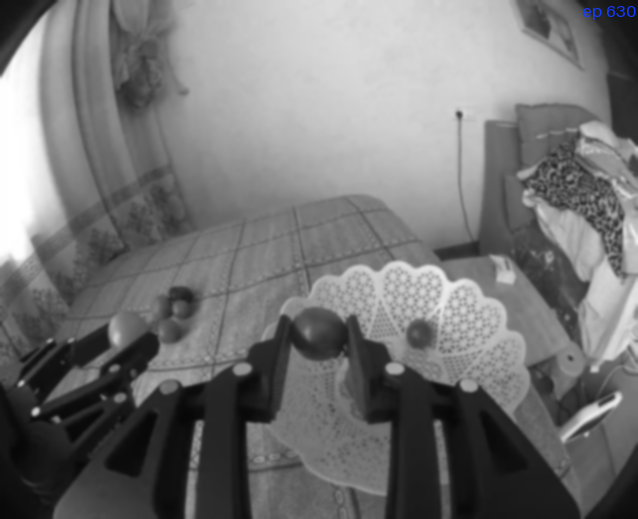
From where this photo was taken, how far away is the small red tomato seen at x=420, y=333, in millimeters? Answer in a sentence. The distance between the lens and the small red tomato seen at x=420, y=333 is 209 millimeters.
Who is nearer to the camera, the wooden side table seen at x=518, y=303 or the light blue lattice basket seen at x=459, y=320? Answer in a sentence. Of the wooden side table seen at x=518, y=303 and the light blue lattice basket seen at x=459, y=320, nearest the camera position is the light blue lattice basket.
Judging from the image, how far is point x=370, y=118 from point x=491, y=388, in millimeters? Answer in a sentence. The estimated distance from point x=491, y=388 to point x=370, y=118 is 1174 millimeters.
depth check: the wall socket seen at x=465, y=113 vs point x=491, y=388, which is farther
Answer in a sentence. Comparing point x=491, y=388 and the wall socket seen at x=465, y=113, the more distant object is the wall socket seen at x=465, y=113.
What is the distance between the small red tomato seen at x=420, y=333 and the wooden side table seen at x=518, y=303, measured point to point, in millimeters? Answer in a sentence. Going straight from the small red tomato seen at x=420, y=333 to the wooden side table seen at x=518, y=303 covers 841 millimeters.
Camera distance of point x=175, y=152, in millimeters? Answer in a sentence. Looking through the camera, point x=175, y=152 is about 999 millimeters away.
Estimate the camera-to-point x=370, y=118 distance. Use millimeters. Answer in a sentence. The distance from the camera to point x=370, y=118 is 1004 millimeters.
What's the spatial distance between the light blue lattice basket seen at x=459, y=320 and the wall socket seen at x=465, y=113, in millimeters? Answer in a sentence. The distance of the light blue lattice basket seen at x=459, y=320 from the wall socket seen at x=465, y=113 is about 1328 millimeters.
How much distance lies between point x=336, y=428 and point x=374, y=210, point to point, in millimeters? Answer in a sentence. Point x=374, y=210 lies at a distance from point x=336, y=428 of about 406 millimeters.
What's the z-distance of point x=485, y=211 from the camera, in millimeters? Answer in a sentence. Along the camera's viewing axis, point x=485, y=211 is 1240 millimeters out.
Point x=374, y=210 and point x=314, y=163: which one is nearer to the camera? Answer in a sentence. Of point x=374, y=210 and point x=314, y=163, nearest the camera position is point x=374, y=210.
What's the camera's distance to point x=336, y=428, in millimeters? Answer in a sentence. Along the camera's viewing axis, point x=336, y=428 is 161 millimeters out.
